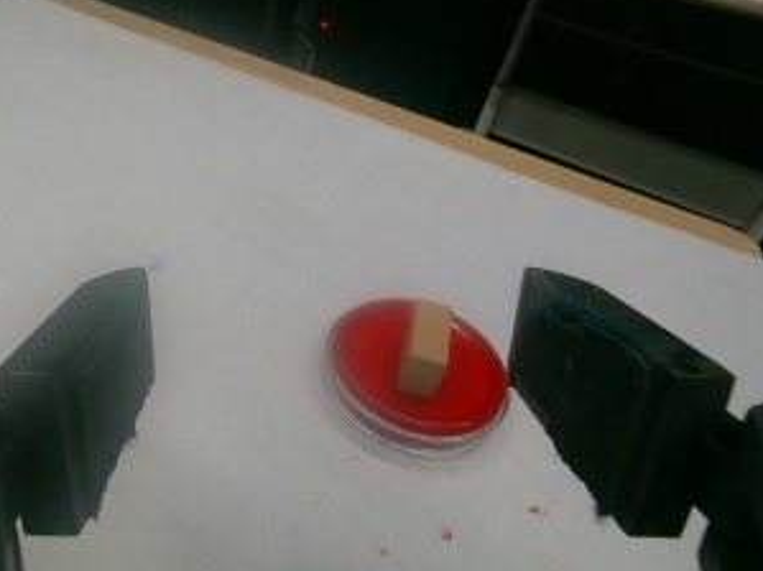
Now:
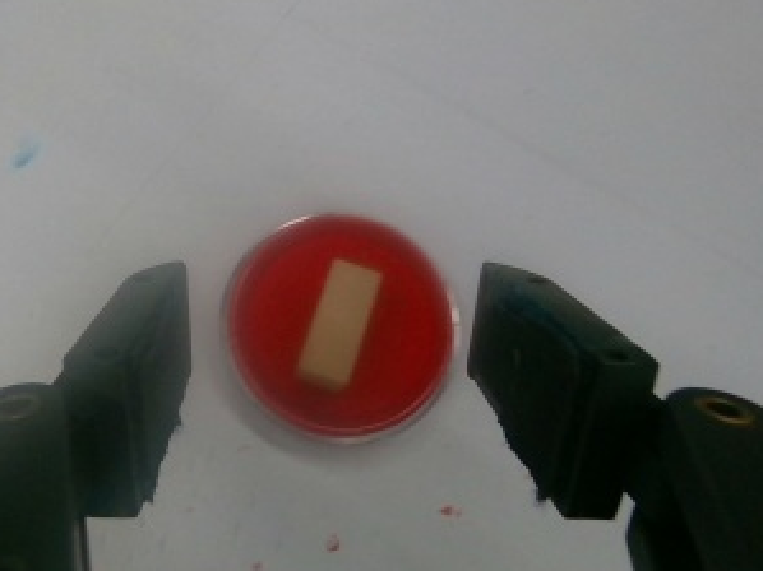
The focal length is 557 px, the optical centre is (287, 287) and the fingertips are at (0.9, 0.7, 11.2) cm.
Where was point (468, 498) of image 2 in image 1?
[548, 500]
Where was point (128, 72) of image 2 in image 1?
[233, 222]
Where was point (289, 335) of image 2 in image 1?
[387, 359]
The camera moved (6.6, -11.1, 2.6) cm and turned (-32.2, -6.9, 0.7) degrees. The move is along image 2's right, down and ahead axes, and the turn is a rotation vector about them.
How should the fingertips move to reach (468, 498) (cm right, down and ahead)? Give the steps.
In image 1: (548, 500)
Lens distortion: small
Without the rotation = (548, 500) rotated by (32.2, 6.9, -0.7) degrees = (621, 175)
Shift in y = 175 - 498 = -323 px
Pixels from centre = 175 - 287 = -112 px
Depth = (focal length * move down - pixels from centre * move ahead) / shift = (557 * (-11.1) - (-112) * 2.6) / (-323) = (-6182.7 - (-291.2)) / (-323) = -5891.5 / (-323) = 18.2 cm
Right of the camera = (x - centre x) * depth / focal length = (468 - 287) * 18.2 / 557 = 5.9 cm
Down from the camera = (y - centre y) * depth / focal length = (498 - 287) * 18.2 / 557 = 6.9 cm
From the fingertips = (right, down, depth) - fingertips = (5.9, 6.9, 18.2) - (0.9, 0.7, 11.2) = (5.0, 6.2, 7.0) cm
Between the fingers? no
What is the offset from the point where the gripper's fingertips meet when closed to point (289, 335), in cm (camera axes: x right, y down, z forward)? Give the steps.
In image 1: (387, 359)
Lens distortion: small
Without the rotation = (387, 359) rotated by (32.2, 6.9, -0.7) degrees = (472, 24)
Shift in y = 24 - 335 = -311 px
Pixels from centre = 24 - 287 = -263 px
Depth = (focal length * move down - pixels from centre * move ahead) / shift = (557 * (-11.1) - (-263) * 2.6) / (-311) = (-6182.7 - (-683.8)) / (-311) = -5498.9 / (-311) = 17.7 cm
Right of the camera = (x - centre x) * depth / focal length = (289 - 287) * 17.7 / 557 = 0.1 cm
Down from the camera = (y - centre y) * depth / focal length = (335 - 287) * 17.7 / 557 = 1.5 cm
From the fingertips = (right, down, depth) - fingertips = (0.1, 1.5, 17.7) - (0.9, 0.7, 11.2) = (-0.8, 0.8, 6.5) cm
Between the fingers? no
